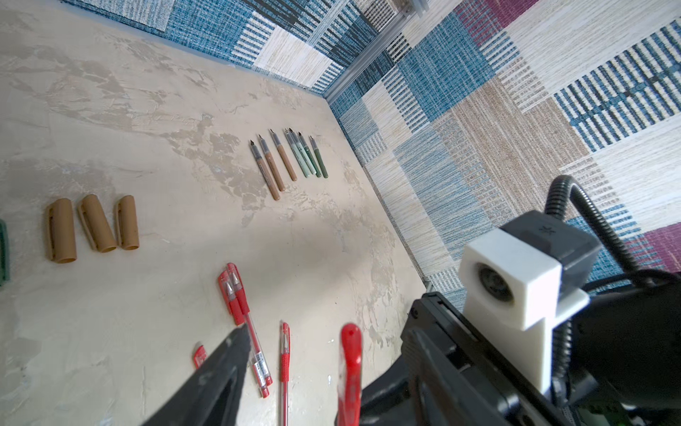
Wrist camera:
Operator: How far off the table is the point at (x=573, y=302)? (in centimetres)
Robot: 31.2 centimeters.
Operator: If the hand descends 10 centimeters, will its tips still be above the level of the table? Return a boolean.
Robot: True.
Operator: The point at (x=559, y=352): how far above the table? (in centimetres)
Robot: 29.6 centimeters.
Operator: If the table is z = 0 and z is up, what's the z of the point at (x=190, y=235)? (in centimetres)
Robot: 0.0 centimeters.
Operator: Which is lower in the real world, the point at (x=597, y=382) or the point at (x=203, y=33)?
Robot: The point at (x=203, y=33).
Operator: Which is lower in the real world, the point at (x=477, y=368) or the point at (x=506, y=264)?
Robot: The point at (x=477, y=368).
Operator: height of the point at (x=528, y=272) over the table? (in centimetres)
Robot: 30.4 centimeters.
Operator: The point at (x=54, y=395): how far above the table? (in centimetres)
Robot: 0.0 centimeters.
